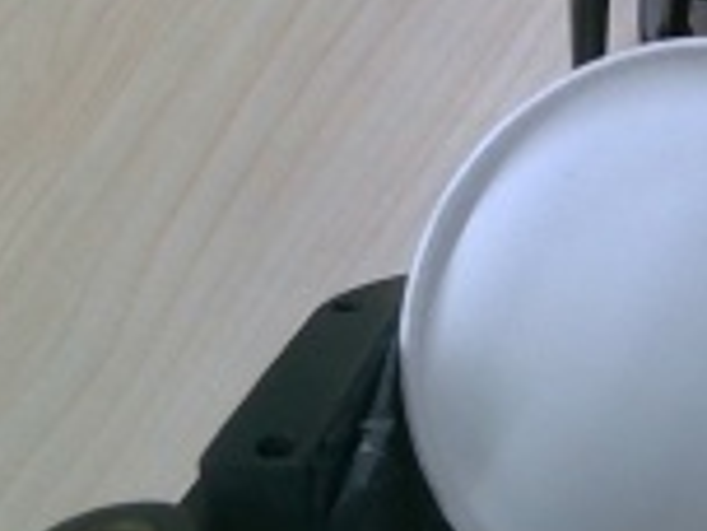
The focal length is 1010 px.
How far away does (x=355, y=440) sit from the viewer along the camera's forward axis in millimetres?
82

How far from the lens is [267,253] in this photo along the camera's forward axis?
274 millimetres

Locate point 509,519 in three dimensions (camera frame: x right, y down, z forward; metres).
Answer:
(0.013, 0.021, 0.084)

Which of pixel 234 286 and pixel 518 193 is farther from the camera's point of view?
pixel 234 286

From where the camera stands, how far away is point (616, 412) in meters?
0.082

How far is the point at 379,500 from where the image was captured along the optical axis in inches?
3.22

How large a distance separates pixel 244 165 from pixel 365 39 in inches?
1.81

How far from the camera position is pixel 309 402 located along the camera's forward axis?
8.1 centimetres

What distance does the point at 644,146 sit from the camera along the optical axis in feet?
0.271

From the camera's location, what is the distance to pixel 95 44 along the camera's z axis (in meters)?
0.292

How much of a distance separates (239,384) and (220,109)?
72 mm

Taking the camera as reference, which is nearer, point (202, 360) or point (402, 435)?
point (402, 435)

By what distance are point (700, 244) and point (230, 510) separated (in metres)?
0.042

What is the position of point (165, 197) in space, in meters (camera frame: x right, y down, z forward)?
(-0.047, -0.018, 0.282)

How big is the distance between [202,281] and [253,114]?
46 millimetres

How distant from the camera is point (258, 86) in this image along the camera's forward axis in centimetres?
28.0

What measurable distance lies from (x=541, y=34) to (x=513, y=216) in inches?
7.54

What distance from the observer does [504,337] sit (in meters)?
0.085

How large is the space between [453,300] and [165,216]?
0.203m

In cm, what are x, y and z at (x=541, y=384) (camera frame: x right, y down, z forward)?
(1.6, 1.0, 8.4)
